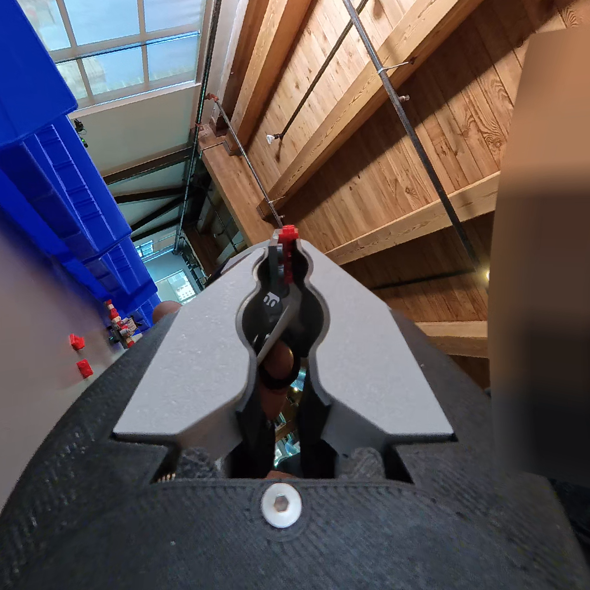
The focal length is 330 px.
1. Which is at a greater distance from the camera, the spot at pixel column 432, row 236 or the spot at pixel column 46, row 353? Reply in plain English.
The spot at pixel column 432, row 236 is further away.
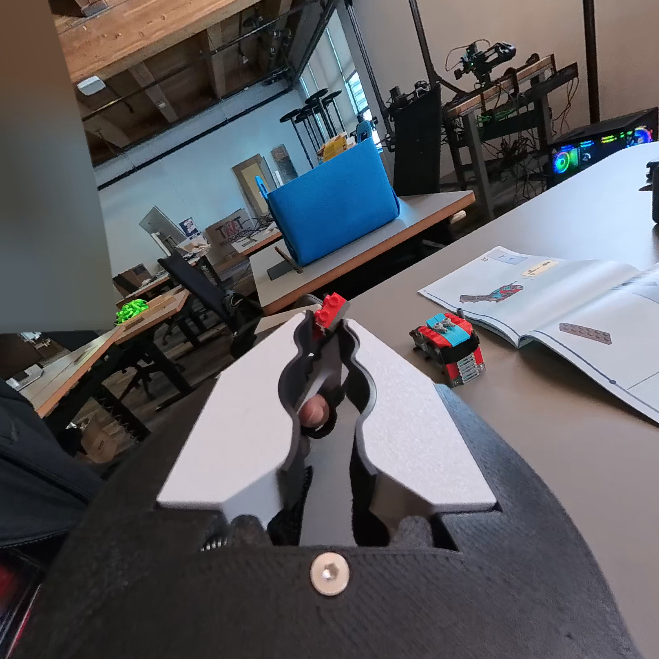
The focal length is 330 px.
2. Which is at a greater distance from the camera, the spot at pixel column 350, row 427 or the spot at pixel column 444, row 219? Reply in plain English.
The spot at pixel column 444, row 219 is further away.
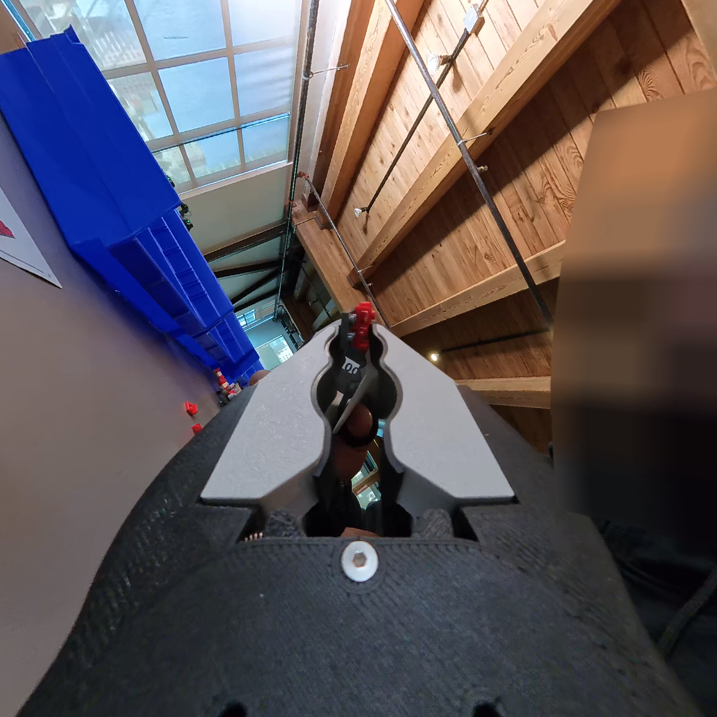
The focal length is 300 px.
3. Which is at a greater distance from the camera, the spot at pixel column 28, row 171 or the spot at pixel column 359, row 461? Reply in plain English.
The spot at pixel column 28, row 171 is further away.
